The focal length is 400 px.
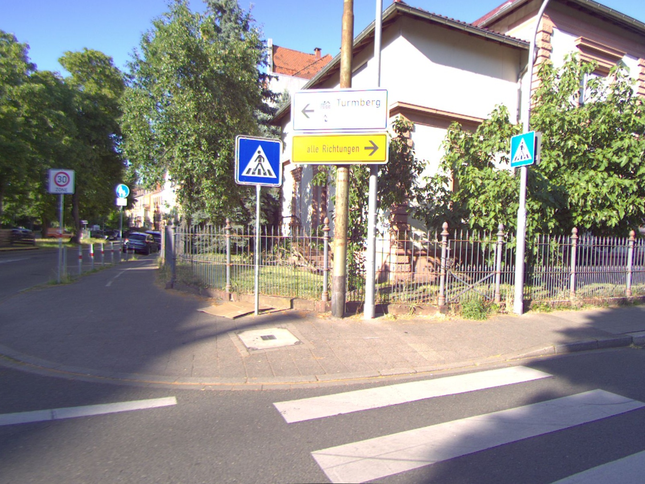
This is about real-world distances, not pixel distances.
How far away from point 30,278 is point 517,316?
1360 centimetres

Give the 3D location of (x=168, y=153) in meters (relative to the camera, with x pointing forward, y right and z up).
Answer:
(12.23, -4.65, 2.56)

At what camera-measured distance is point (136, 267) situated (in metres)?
14.8

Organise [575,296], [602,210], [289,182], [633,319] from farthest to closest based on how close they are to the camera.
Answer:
1. [289,182]
2. [602,210]
3. [575,296]
4. [633,319]

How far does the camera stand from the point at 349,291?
8417 mm

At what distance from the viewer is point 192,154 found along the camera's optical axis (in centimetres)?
1174

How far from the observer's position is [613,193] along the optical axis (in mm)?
9130

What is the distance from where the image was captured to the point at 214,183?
13.1m

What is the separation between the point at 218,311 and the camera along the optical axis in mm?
7274

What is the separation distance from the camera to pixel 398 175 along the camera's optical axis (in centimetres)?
824

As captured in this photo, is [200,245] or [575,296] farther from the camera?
[200,245]

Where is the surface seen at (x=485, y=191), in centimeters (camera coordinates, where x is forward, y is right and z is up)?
(870, 362, 108)

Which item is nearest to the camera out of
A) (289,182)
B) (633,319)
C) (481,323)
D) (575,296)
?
(481,323)

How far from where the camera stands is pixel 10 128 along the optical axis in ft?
87.6

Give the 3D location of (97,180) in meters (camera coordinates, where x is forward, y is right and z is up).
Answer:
(43.63, -24.16, 6.39)

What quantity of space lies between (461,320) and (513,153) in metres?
3.46

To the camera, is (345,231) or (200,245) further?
(200,245)

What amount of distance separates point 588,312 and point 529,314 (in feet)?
4.82

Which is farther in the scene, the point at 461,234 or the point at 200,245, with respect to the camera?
the point at 200,245

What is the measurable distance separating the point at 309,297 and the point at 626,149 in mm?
8203

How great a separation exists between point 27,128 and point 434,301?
34197 mm

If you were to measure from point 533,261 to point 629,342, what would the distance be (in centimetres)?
285

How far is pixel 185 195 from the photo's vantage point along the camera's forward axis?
42.1ft
